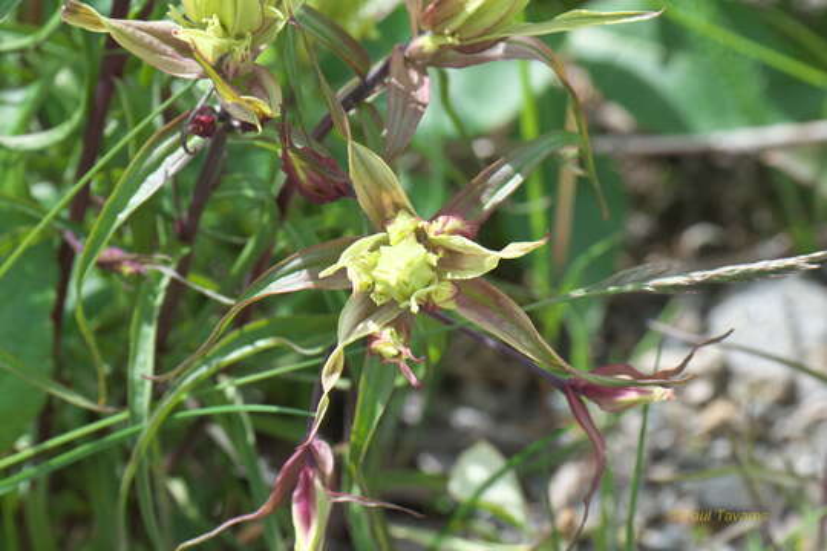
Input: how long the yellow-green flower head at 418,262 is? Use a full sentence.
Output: End to end, the yellow-green flower head at 418,262 spans about 4.0 centimeters.
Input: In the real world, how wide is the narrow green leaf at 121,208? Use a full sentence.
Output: Width-wise, the narrow green leaf at 121,208 comes in at 0.4 centimeters.
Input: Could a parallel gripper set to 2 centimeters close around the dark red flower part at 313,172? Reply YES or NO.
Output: YES
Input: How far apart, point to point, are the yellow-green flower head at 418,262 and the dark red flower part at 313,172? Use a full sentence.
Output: The estimated distance from the dark red flower part at 313,172 to the yellow-green flower head at 418,262 is 2.7 centimeters.
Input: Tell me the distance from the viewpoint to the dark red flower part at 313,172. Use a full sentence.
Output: Relative to the camera, the dark red flower part at 313,172 sits at a depth of 29.8 centimeters.
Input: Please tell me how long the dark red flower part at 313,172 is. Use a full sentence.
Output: The span of the dark red flower part at 313,172 along its longest direction is 1.5 centimeters.
